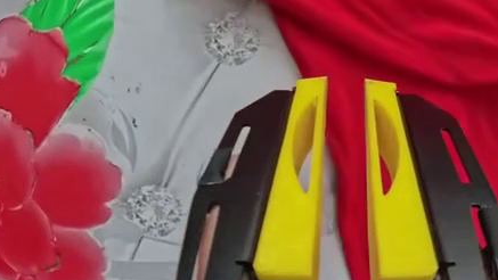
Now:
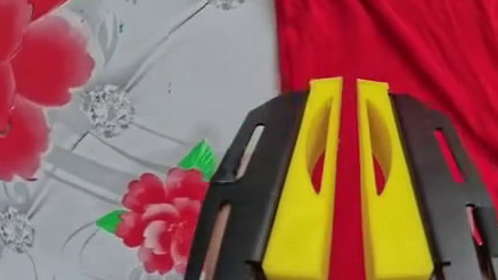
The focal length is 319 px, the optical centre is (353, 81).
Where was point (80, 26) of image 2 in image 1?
[89, 136]
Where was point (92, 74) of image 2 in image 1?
[123, 181]
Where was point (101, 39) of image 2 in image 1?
[118, 142]
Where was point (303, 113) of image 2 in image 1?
moved
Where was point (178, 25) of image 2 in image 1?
[194, 100]
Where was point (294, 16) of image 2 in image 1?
[314, 50]
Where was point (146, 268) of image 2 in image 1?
out of view
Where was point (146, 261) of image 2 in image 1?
out of view
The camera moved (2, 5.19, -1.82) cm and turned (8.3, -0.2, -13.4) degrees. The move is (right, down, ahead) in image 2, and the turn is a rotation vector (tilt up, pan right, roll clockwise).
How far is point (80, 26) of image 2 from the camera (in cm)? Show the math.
Match in image 1: (89, 136)
Lens distortion: too large to triangulate
Depth by eye ≈ 16.1 cm
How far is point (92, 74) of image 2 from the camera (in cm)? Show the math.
Match in image 1: (123, 181)
Lens distortion: too large to triangulate
Depth by eye ≈ 16.5 cm
